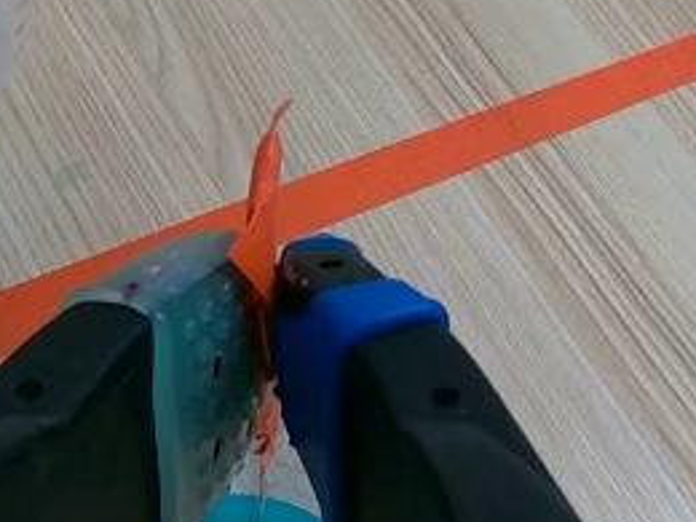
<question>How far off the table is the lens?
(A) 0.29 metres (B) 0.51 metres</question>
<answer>A</answer>
